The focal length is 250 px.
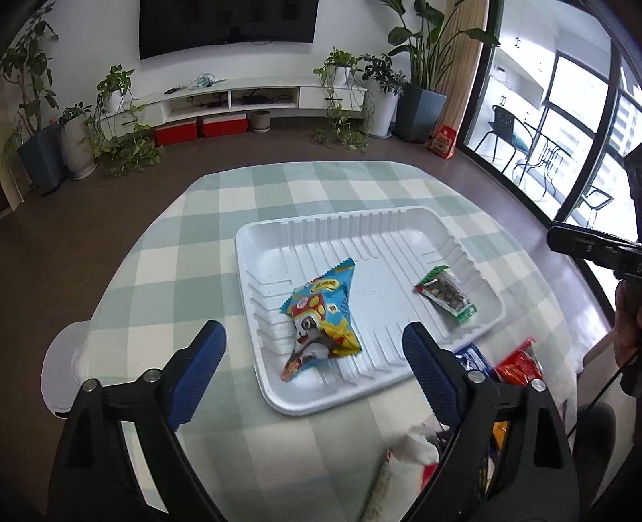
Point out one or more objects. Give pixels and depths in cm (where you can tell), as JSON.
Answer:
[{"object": "blue packet", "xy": [474, 357], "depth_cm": 20.3}, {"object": "checked tablecloth", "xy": [180, 257], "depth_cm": 29.2}, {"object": "white tray", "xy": [257, 349], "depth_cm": 19.1}, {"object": "red packet", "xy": [517, 361]}]

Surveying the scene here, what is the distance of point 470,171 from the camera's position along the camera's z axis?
2.002m

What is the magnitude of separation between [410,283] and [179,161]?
5.931 feet

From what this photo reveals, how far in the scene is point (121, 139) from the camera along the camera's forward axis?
1.389 meters

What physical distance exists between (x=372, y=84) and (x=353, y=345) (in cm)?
225.3

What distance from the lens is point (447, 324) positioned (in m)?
0.261

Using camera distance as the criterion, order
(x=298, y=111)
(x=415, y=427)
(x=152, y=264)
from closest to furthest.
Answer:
1. (x=415, y=427)
2. (x=152, y=264)
3. (x=298, y=111)

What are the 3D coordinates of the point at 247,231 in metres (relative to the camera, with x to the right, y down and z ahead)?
(-0.080, -0.032, 0.289)

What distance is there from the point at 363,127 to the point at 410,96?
56.3 cm

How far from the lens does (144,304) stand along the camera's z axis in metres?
0.238

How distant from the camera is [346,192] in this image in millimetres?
423

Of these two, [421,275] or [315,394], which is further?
[421,275]

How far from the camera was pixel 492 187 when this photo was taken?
186.8 centimetres

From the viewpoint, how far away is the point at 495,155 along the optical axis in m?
2.149

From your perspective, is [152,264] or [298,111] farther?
[298,111]

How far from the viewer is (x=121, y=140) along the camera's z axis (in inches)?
54.63

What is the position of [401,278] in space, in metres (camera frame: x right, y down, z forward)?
(0.115, 0.027, 0.311)

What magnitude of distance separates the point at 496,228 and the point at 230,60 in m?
2.212
